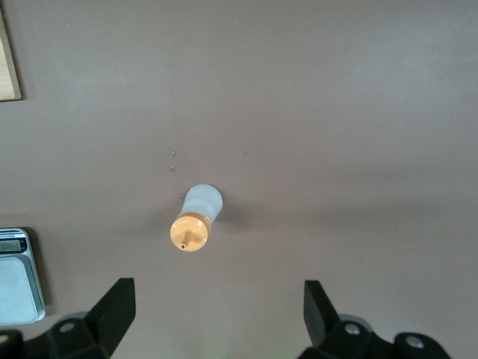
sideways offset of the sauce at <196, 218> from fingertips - Left by 4.8 cm
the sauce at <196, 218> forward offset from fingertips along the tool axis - 23.1 cm
